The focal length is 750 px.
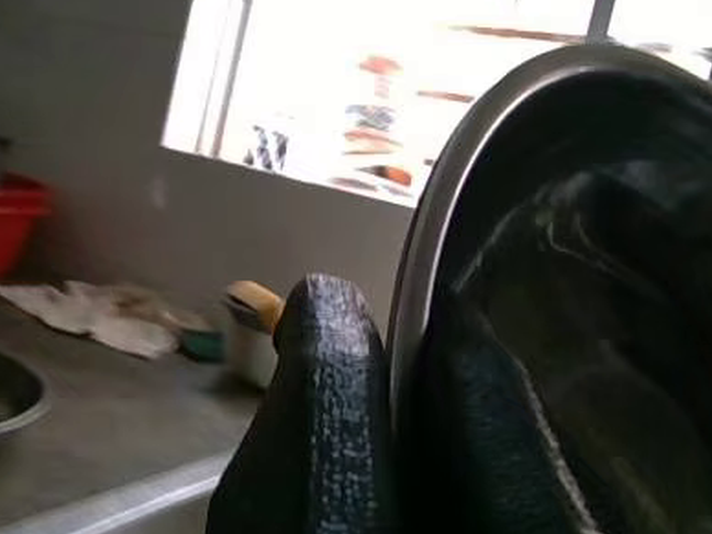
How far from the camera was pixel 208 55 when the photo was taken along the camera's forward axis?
885mm

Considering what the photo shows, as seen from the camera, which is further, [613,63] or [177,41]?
[177,41]

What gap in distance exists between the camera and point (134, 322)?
75.7 centimetres

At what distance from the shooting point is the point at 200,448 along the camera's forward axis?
1.619 feet

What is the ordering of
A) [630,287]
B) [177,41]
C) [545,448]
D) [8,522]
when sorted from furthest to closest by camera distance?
[177,41], [8,522], [630,287], [545,448]

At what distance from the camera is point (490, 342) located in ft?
0.270

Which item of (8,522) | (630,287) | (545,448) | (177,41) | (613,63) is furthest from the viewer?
(177,41)

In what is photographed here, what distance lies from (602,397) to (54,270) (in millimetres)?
863

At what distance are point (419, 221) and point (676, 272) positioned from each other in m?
0.105

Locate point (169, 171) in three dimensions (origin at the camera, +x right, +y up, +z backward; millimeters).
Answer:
(-217, 110, -848)

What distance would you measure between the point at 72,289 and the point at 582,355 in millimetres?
744

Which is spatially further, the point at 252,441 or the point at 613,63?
the point at 613,63

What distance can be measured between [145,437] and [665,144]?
0.408m

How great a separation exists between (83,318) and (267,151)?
343 millimetres

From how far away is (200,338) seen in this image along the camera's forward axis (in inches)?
29.33

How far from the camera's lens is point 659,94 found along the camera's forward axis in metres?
0.152

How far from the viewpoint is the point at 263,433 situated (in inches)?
2.78

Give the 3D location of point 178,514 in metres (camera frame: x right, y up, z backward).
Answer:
(-0.100, -0.140, -0.418)

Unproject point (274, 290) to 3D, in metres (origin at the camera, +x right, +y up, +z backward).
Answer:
(-0.087, -0.025, -0.776)

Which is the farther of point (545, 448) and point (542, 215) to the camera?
point (542, 215)

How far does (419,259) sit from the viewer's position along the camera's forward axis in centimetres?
9.0

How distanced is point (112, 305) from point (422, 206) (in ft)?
2.454

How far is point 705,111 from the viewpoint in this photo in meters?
0.158
